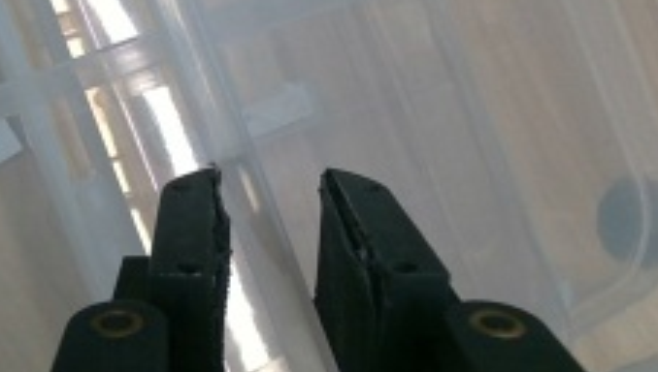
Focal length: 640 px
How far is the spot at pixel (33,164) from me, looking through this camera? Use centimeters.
About 23.3 cm from the camera.
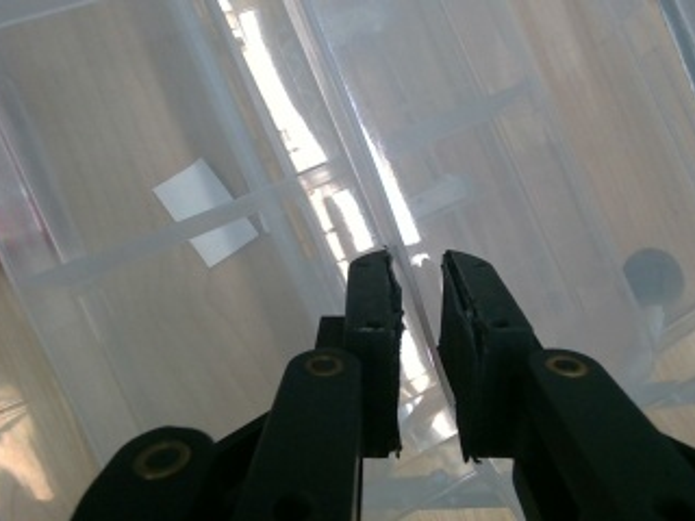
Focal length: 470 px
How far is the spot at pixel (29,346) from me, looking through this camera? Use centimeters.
About 24.7 cm from the camera.
